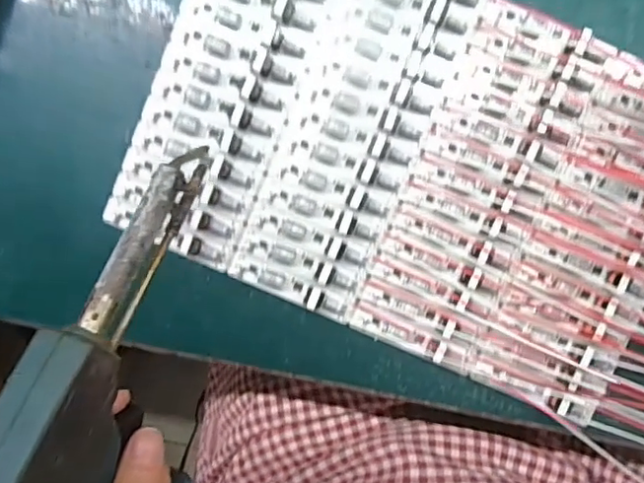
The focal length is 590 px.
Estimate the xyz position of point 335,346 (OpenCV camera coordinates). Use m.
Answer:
(0.009, 0.062, 0.336)

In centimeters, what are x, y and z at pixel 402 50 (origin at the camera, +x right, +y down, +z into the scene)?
(4.5, -10.2, 33.0)

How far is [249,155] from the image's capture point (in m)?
0.333

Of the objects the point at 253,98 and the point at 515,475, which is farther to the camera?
the point at 515,475

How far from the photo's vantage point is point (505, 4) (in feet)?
1.073

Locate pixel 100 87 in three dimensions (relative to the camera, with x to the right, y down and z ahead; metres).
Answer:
(-0.122, -0.083, 0.339)

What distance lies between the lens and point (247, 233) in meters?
0.337

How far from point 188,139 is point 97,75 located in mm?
61

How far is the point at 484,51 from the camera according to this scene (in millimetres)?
327

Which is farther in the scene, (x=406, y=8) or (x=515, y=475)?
(x=515, y=475)

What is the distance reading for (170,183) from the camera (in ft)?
0.879

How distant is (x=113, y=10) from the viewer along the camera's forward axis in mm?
340

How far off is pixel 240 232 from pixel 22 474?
170 millimetres

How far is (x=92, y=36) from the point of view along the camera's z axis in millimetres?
339

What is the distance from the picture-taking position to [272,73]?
331 millimetres

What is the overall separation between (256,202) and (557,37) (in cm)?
18.6

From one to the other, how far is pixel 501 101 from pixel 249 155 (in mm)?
140

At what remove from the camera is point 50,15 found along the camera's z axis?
34.2 cm

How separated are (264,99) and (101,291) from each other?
14.3 cm

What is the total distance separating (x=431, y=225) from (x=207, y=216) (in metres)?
0.125
